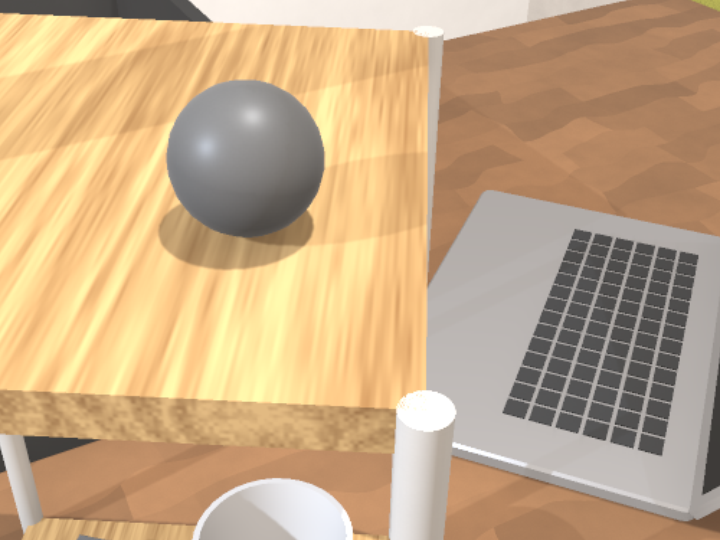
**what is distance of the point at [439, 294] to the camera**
79.6 cm

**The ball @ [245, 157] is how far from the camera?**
24.3 cm

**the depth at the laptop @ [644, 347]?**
74.2 cm

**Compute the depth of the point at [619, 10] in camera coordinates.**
140.3 cm

